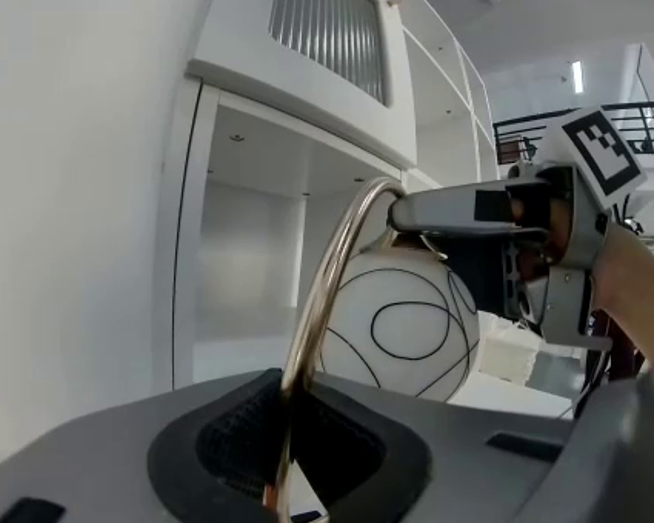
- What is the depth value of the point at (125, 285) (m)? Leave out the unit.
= 0.122
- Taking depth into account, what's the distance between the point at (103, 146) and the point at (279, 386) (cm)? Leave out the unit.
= 18.6
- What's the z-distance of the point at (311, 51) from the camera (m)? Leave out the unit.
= 0.189
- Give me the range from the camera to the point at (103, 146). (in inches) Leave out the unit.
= 4.0
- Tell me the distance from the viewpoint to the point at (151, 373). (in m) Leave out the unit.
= 0.129
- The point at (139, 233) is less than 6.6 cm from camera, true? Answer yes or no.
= No.
